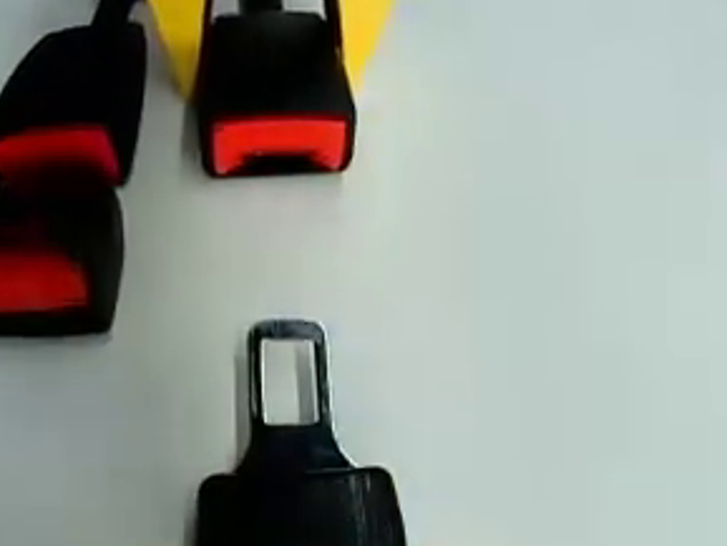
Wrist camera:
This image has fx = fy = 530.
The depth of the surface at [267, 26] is 18.5 cm.
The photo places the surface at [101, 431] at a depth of 13.1 cm.
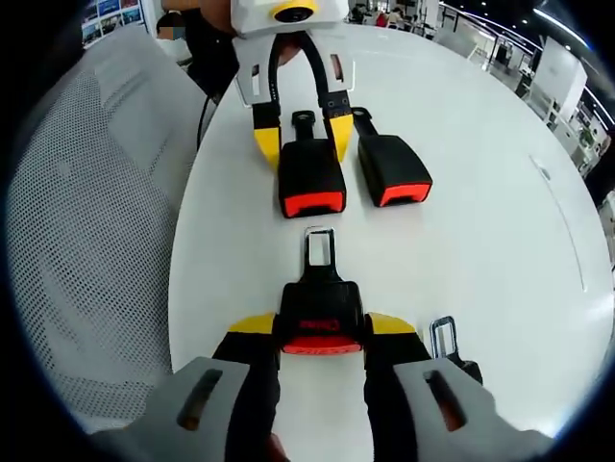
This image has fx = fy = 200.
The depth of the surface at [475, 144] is 21.8 cm.
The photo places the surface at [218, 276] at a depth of 14.3 cm.
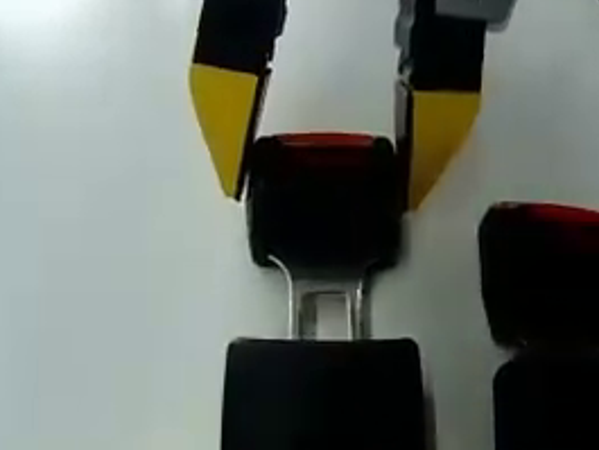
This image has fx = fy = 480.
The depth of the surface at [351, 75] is 21.9 cm.
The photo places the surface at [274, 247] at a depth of 14.8 cm.
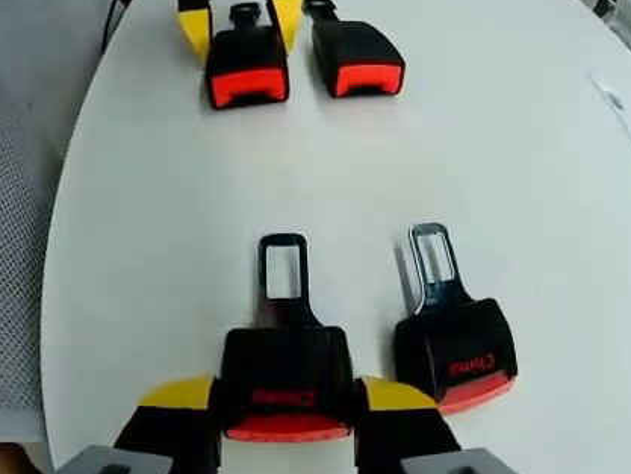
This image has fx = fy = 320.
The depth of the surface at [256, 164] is 17.1 cm.
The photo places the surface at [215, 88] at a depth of 16.9 cm.
